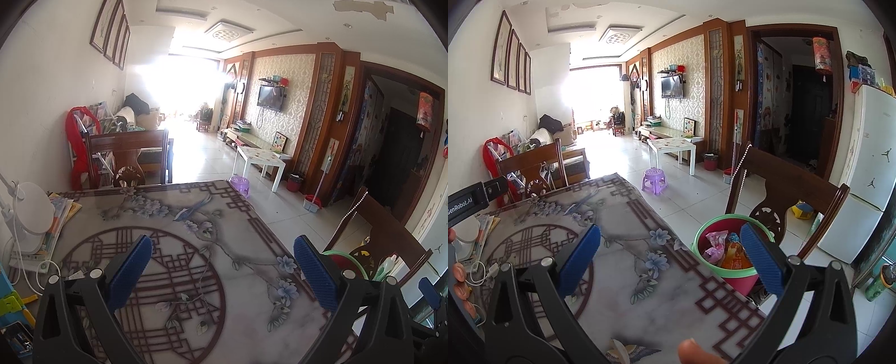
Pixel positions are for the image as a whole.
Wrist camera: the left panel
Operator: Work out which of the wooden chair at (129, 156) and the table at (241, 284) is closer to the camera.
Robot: the table
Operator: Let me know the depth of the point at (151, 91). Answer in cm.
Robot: 307.4 cm
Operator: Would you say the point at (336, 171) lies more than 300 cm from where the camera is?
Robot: no
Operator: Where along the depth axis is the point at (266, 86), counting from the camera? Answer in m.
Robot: 3.068 m
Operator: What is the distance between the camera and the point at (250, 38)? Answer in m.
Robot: 2.574 m
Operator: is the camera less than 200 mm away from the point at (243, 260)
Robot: no
